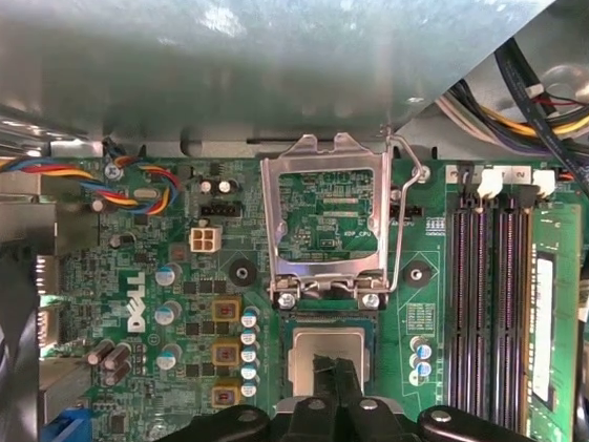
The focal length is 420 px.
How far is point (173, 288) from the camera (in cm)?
17.9
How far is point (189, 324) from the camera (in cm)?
17.8
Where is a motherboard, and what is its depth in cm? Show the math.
Location: (179, 320)
Opposite edges: (46, 308), (575, 308)
Apparent size = 575 − 46 = 529 px
Actual size ≈ 20.8 cm
Distance from the camera = focal length × actual size ÷ apparent size = 420 × 20.8 ÷ 529 = 16.5 cm
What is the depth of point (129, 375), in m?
0.18
